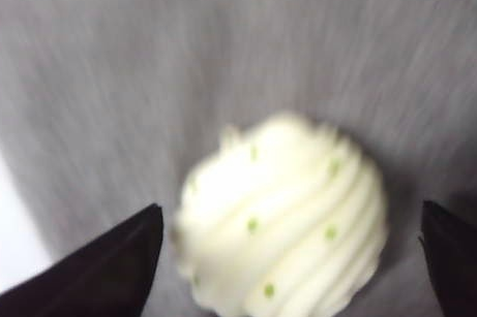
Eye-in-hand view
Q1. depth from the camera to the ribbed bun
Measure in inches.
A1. It's about 4.5 inches away.

